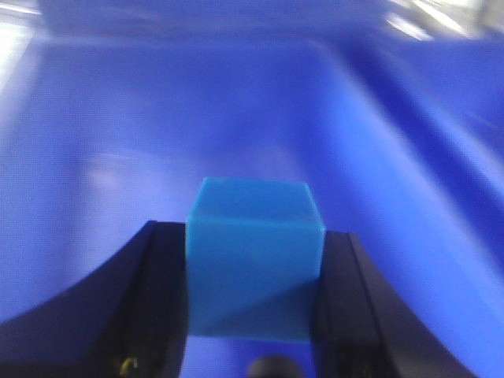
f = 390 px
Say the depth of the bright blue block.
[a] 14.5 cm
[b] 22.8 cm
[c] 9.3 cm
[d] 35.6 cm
c
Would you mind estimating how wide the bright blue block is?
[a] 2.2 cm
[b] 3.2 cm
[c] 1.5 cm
b
